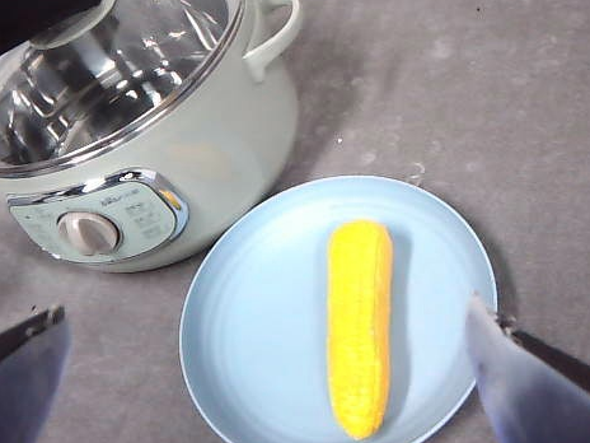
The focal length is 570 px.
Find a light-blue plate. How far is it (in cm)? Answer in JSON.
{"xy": [251, 341], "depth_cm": 38.2}
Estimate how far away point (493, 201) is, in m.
0.39
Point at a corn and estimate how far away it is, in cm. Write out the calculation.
Position in the image: (360, 329)
Edge pixels: (359, 219), (359, 439)
Apparent size = 439 - 219 = 220 px
Real size ≈ 13.1 cm
Distance from the camera = focal length × real size / apparent size = 570 × 13.1 / 220 = 33.9 cm
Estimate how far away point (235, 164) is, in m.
0.40
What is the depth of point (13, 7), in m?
0.37
